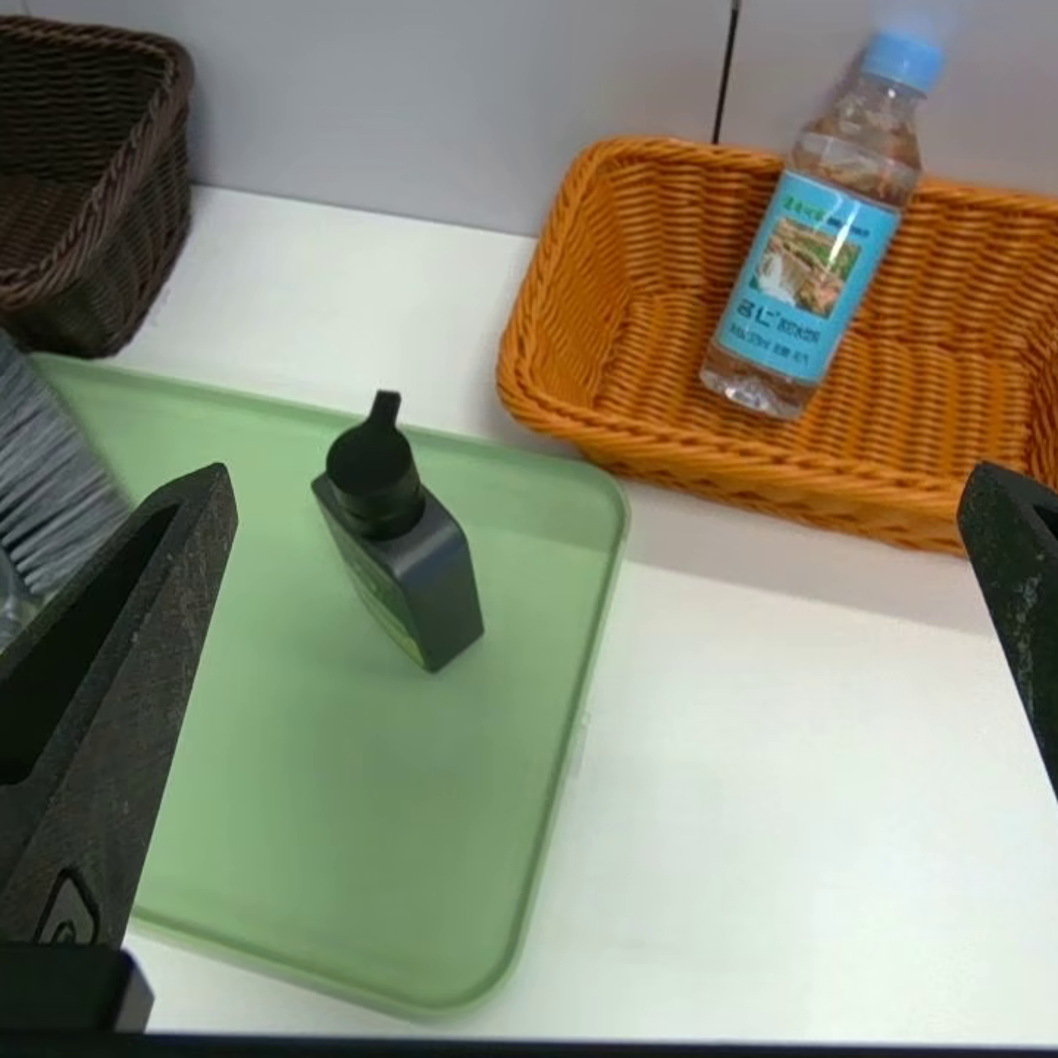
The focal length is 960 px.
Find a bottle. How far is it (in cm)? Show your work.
Position in the image: (853, 163)
Opposite edges: (773, 195), (884, 248)
Apparent size = √((884 − 773)² + (248 − 195)²) = 123 px
Physical size ≈ 5.6 cm
Depth = focal length × physical size ÷ apparent size = 960 × 5.6 ÷ 123 = 43.7 cm
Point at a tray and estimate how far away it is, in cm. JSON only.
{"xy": [363, 788], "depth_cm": 42.4}
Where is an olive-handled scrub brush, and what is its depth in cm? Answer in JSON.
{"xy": [30, 490], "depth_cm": 46.4}
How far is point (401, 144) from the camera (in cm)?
56.6
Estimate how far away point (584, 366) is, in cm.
50.7
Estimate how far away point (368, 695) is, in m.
0.45
